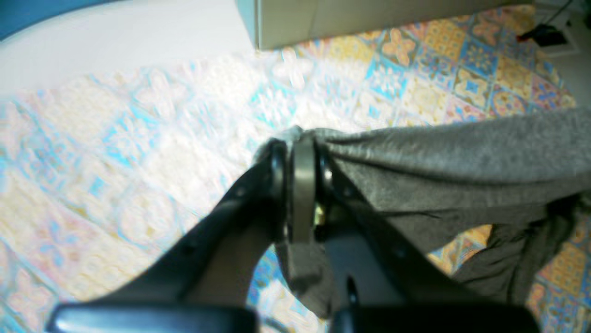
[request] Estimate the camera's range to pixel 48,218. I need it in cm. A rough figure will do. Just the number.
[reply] 38
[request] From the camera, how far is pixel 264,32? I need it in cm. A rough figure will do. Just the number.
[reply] 46
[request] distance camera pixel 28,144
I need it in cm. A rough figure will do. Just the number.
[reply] 41
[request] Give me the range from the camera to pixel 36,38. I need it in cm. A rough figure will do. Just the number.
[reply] 46
